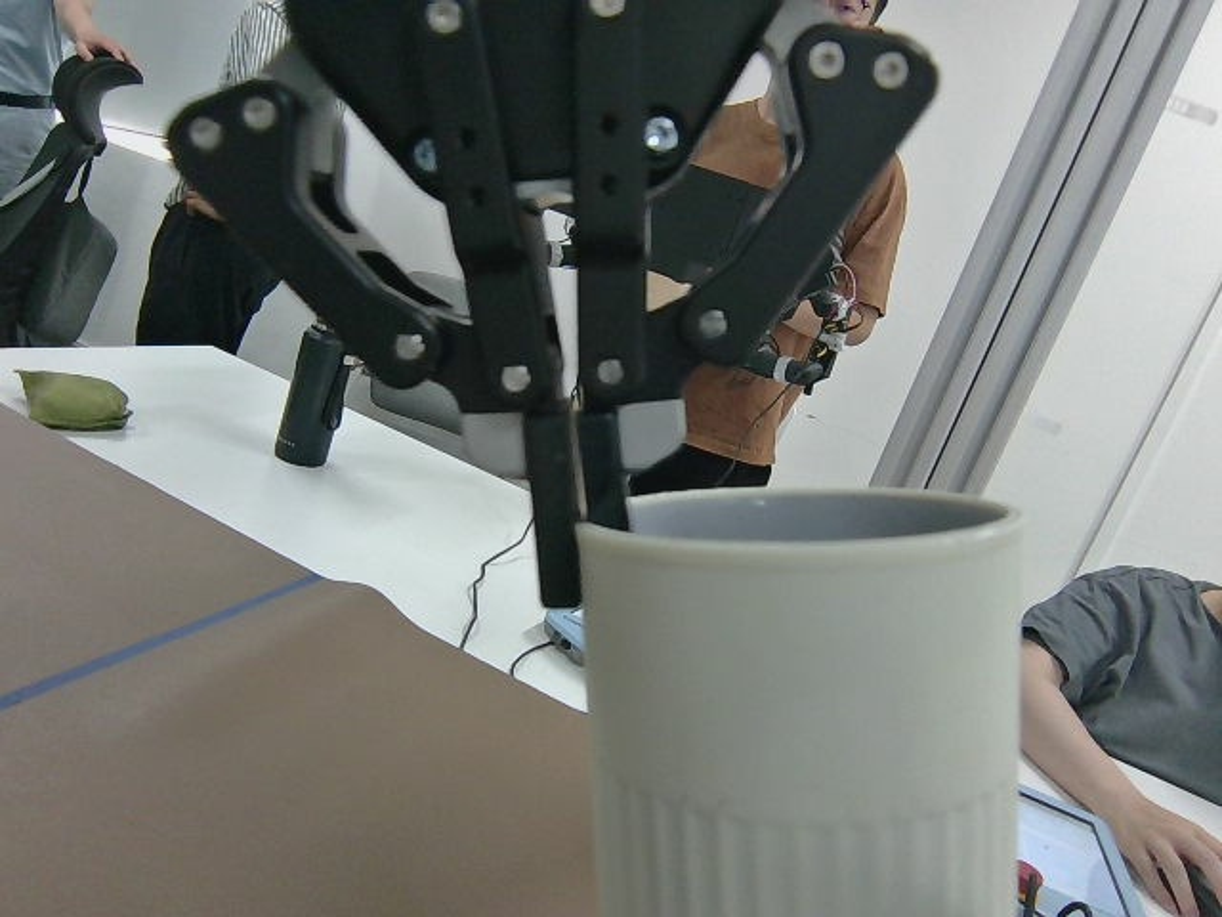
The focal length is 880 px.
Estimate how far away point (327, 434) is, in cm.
120.5
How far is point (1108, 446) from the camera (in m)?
2.220
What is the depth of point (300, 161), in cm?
13.5
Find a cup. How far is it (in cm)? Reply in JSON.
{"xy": [804, 650], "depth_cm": 9.8}
